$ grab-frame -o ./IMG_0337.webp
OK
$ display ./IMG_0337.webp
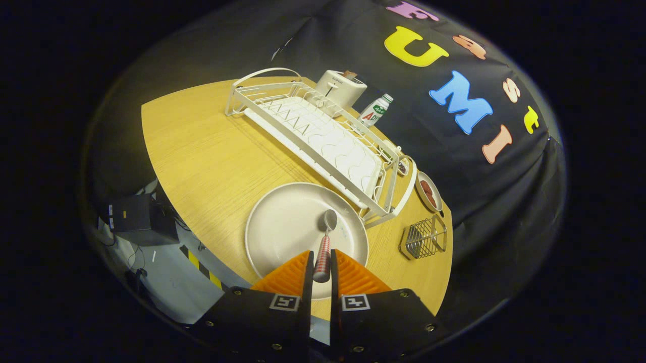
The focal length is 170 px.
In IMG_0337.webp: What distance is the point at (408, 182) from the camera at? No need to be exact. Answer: 54 centimetres
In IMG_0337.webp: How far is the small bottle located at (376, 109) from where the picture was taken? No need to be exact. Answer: 44 centimetres
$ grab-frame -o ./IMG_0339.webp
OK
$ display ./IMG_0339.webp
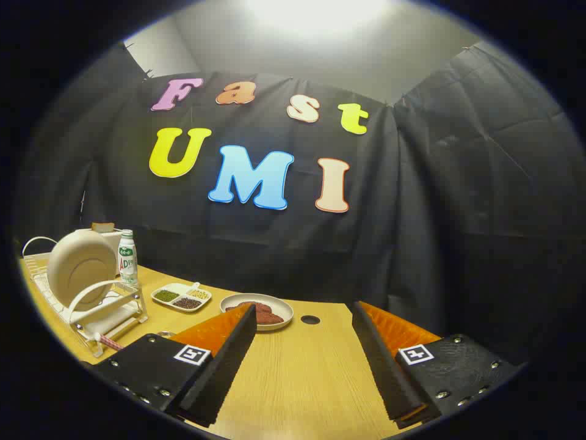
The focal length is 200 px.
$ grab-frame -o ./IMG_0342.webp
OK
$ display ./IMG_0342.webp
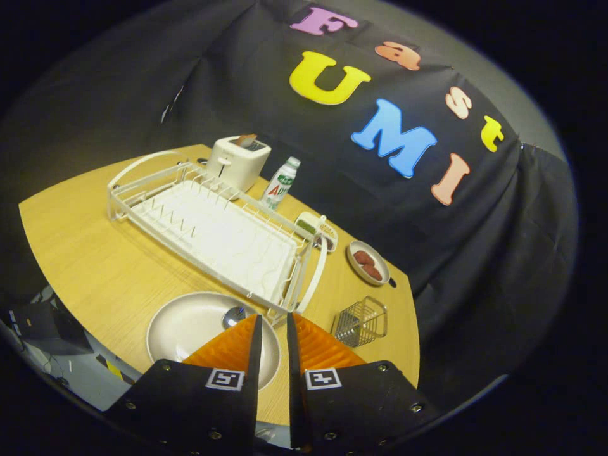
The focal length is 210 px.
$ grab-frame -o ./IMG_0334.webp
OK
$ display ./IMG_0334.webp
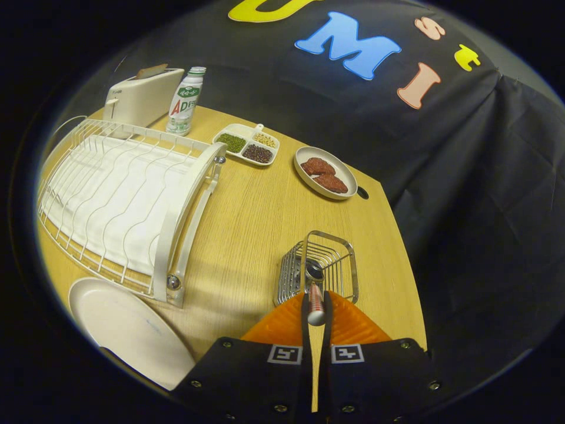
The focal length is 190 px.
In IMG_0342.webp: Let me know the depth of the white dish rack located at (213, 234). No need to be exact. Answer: 38 centimetres
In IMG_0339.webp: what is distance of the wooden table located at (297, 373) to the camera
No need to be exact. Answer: 23 centimetres
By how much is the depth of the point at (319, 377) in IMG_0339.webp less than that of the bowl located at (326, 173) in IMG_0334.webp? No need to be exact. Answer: 28 centimetres
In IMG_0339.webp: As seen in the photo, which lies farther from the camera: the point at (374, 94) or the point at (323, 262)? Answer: The point at (374, 94)
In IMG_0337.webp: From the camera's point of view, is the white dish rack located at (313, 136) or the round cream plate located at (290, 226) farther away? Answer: The white dish rack
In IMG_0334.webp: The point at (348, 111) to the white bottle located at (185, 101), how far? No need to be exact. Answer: 60 centimetres
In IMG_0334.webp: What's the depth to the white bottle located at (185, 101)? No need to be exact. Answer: 28 centimetres
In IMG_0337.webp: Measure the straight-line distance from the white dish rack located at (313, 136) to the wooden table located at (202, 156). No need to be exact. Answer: 24 centimetres
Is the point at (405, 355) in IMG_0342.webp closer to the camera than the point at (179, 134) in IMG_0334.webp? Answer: No
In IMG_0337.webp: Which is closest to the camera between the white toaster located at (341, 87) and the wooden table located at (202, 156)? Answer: The wooden table
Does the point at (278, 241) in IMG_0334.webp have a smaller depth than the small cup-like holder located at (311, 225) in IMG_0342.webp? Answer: Yes
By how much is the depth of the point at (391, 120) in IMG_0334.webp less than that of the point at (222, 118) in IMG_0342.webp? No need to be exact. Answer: 14 centimetres
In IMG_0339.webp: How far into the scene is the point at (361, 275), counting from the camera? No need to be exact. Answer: 81 centimetres
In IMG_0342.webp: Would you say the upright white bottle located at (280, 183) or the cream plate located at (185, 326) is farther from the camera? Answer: The upright white bottle
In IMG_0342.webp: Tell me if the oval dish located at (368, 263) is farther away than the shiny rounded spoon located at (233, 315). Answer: Yes
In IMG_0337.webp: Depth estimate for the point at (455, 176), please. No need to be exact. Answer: 78 centimetres
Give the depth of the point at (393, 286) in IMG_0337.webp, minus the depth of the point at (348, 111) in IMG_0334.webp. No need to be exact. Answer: -37 centimetres
